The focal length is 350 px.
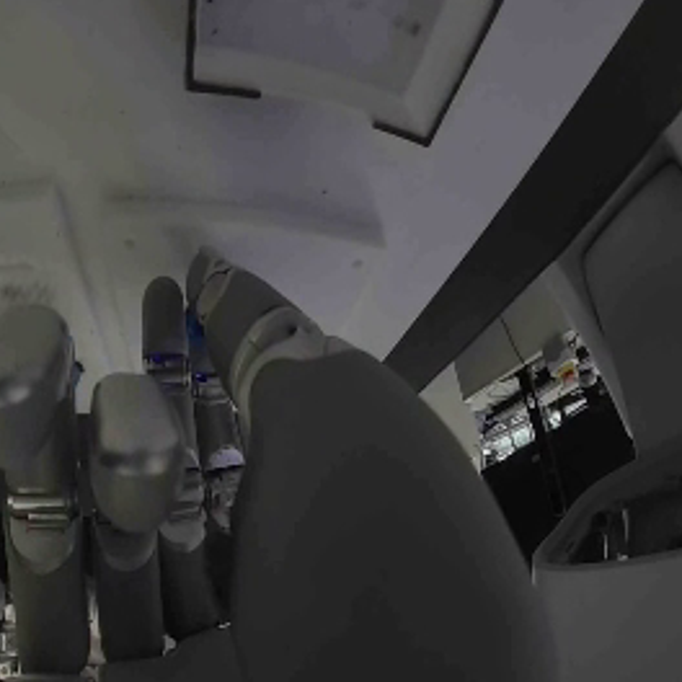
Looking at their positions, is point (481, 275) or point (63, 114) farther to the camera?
point (481, 275)

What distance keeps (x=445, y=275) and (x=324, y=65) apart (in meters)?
0.119

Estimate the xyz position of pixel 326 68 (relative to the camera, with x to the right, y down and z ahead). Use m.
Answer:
(-0.001, -0.053, 0.077)

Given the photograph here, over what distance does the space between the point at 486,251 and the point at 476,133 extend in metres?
0.067

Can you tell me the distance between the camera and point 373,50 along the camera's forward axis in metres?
0.075

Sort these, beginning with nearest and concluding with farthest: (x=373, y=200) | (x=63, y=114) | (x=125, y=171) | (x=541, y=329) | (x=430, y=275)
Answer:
(x=63, y=114)
(x=125, y=171)
(x=373, y=200)
(x=430, y=275)
(x=541, y=329)

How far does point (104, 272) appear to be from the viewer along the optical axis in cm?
11.9

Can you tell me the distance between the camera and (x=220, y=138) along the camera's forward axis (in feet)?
0.330

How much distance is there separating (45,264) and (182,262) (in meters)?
0.057

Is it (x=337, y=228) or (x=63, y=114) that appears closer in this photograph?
(x=63, y=114)

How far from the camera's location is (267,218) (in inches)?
4.87

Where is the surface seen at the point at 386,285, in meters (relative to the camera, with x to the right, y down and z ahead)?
(0.023, -0.022, 0.174)

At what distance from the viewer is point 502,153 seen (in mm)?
127

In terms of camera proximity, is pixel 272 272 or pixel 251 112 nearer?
pixel 251 112

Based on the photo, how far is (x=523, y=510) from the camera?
1075mm

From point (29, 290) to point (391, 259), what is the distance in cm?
16.1

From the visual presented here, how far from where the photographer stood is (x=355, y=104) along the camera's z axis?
86 mm

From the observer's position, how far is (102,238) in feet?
0.356

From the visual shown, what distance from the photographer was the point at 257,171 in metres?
0.114

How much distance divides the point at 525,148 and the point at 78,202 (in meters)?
0.168

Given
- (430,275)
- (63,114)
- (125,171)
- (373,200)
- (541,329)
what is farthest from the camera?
(541,329)

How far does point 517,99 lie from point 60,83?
144 millimetres

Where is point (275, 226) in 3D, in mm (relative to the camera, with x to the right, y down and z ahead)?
(-23, -34, 125)
